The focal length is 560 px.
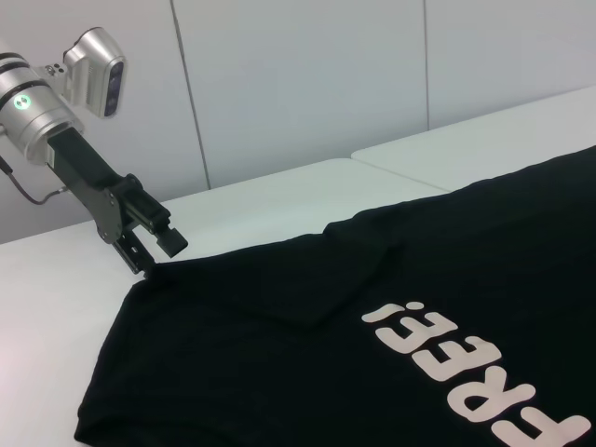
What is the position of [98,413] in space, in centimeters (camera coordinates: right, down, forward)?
(-13.4, 12.3, 37.2)

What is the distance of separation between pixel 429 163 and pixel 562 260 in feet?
1.115

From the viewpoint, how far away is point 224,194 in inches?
31.24

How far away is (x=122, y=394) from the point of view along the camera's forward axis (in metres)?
0.387

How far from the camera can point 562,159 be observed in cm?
73.2

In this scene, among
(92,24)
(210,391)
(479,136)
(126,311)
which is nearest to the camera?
(210,391)

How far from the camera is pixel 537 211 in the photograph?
589mm

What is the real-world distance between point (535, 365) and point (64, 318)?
1.281ft

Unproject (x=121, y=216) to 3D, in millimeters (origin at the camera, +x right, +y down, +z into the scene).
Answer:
(-155, -7, 482)

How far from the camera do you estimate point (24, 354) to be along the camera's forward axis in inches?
18.17

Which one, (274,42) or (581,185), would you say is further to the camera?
(274,42)

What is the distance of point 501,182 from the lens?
682 millimetres

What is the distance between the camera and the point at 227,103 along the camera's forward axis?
845mm

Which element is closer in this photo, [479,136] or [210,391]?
[210,391]

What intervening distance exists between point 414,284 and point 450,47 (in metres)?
0.619

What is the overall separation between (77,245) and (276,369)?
389 mm

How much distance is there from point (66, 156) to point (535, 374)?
0.400 metres

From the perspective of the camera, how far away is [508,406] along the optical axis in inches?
13.00

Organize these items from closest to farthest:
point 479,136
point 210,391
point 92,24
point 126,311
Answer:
point 210,391, point 126,311, point 92,24, point 479,136

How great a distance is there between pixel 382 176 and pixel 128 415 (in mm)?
503

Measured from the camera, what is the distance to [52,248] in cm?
68.0

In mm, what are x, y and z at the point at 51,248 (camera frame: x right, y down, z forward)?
(-301, 27, 681)

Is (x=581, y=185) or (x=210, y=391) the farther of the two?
(x=581, y=185)
